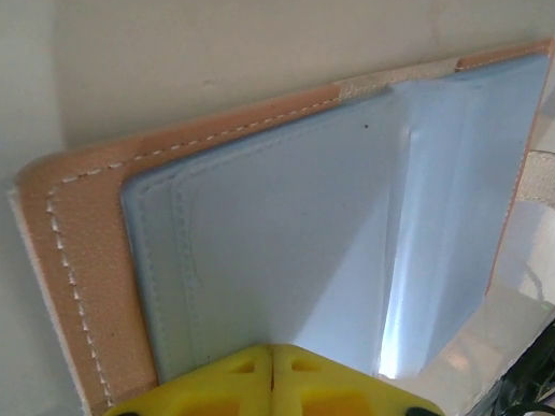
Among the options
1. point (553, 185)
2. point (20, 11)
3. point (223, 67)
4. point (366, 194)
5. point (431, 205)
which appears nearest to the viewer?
point (20, 11)

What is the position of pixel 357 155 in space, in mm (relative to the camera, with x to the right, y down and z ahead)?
(17, -12, 93)

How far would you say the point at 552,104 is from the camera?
0.170m

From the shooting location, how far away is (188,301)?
0.076 m

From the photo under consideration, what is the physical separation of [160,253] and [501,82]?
0.110 meters

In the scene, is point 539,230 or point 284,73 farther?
point 539,230

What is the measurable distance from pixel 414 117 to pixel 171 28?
6.5 centimetres

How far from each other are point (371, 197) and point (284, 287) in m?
0.031

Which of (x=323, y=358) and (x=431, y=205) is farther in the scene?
(x=431, y=205)

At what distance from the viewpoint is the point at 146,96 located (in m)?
0.062

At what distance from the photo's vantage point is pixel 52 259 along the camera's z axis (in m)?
0.058

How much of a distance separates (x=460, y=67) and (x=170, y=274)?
0.304ft

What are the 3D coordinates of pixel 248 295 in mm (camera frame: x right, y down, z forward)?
(-6, 18, 86)

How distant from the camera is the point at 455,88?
0.361 ft

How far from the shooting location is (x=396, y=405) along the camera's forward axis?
65 mm

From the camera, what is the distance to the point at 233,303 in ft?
0.275

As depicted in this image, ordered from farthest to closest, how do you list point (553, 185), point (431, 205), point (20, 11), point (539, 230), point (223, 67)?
point (539, 230)
point (553, 185)
point (431, 205)
point (223, 67)
point (20, 11)

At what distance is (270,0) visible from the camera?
7.0 cm

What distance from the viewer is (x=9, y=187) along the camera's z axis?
54 mm

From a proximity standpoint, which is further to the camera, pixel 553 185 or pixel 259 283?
pixel 553 185

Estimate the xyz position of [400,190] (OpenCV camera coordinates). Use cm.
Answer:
(3.2, -0.5, 11.2)

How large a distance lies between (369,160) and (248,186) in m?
0.034

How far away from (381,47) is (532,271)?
22.3cm
